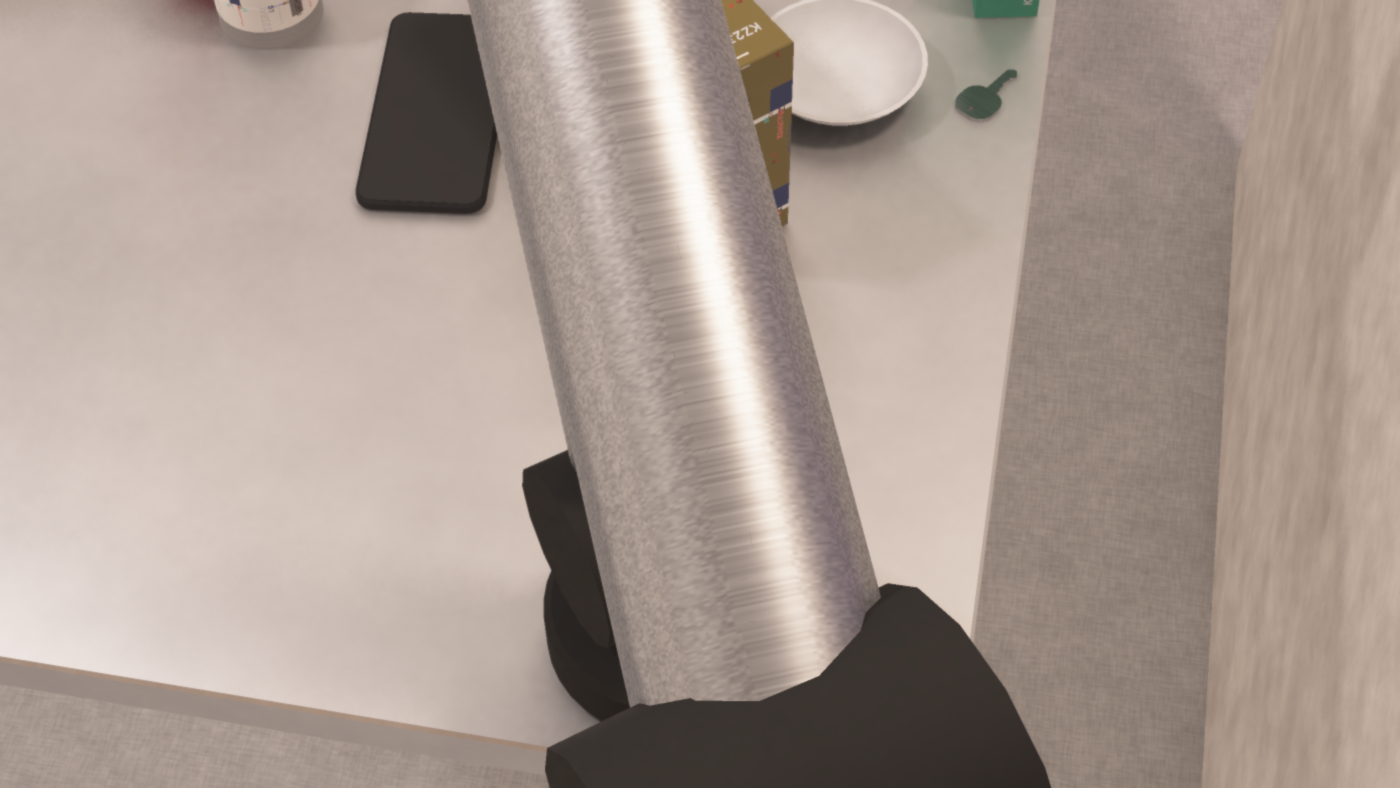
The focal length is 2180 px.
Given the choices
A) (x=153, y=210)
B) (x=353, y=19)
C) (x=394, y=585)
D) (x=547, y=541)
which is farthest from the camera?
(x=353, y=19)

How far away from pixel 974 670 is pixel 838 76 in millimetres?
842

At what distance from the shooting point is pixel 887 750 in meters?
0.503

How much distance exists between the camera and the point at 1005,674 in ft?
6.809

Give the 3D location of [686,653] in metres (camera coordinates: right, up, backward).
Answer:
(-0.003, -0.062, -0.524)

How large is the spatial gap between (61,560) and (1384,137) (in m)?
0.960

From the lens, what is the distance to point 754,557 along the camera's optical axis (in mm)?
527

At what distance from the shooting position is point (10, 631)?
1099mm

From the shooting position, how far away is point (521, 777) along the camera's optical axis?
201.7 centimetres

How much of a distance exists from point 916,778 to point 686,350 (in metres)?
0.120

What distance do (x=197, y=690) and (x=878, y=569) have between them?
0.347m

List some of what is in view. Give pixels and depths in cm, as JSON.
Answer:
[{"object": "bowl", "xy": [851, 60], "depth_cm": 132.5}, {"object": "key", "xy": [983, 99], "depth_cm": 130.6}]

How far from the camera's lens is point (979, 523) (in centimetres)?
113.1

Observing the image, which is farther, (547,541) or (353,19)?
(353,19)

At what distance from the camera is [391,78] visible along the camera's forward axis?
1.314m

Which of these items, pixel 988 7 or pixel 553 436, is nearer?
pixel 553 436

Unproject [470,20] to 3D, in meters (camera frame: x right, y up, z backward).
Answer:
(-0.142, 0.230, -1.342)

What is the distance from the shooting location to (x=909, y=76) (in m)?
1.303
